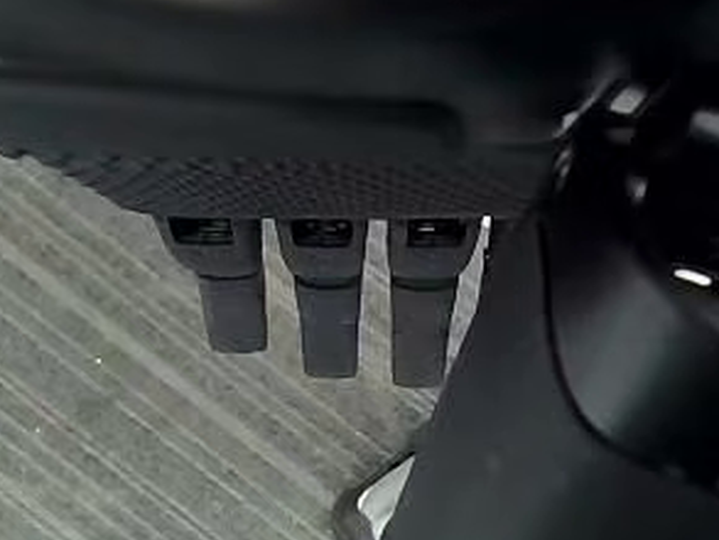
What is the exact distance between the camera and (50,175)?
638mm

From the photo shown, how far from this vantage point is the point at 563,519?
0.06 metres

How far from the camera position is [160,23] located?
5.4cm

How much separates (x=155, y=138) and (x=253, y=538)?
1.847 feet

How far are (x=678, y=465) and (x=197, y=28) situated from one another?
4.7 cm

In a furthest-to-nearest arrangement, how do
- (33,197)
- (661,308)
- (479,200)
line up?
(33,197), (479,200), (661,308)

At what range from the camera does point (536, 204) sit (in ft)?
0.21

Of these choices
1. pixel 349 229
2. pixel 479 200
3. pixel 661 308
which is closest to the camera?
pixel 661 308

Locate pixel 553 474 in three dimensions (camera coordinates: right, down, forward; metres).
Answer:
(0.016, 0.017, 0.060)

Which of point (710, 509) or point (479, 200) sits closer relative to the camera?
point (710, 509)

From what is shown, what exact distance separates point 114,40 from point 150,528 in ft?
1.93

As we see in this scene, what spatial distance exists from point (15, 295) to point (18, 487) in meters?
0.15

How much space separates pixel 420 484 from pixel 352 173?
0.109 ft

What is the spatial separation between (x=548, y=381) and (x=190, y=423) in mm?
570

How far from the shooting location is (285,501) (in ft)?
1.92

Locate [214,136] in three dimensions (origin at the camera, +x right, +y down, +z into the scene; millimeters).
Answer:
(-12, -11, 67)

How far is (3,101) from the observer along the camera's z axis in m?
0.06

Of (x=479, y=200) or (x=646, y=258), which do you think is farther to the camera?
(x=479, y=200)

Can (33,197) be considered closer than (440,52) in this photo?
No

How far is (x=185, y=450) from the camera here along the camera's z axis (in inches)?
23.33

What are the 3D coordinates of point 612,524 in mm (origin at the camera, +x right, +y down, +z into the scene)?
(21, 21, 58)

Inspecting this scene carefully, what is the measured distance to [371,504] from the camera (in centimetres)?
58.0

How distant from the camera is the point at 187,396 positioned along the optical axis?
60.2cm
